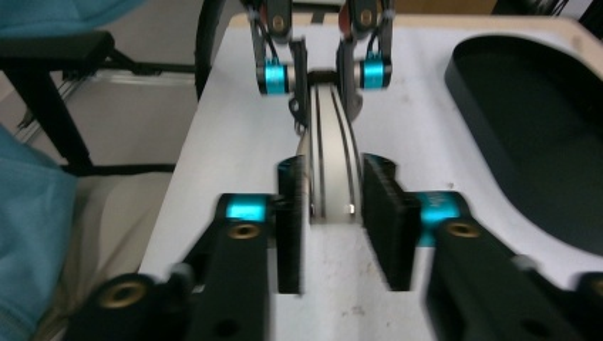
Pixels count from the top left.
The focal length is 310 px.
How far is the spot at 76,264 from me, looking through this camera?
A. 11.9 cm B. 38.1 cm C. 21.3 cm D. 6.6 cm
B
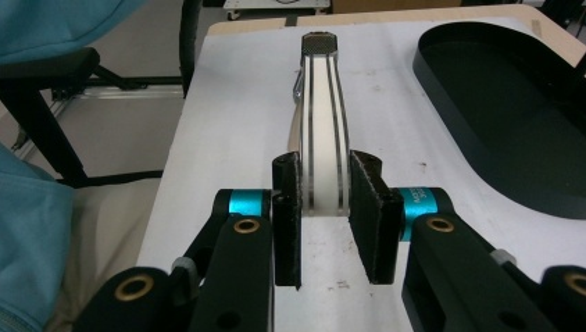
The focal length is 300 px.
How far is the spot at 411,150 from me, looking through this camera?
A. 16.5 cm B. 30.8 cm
B
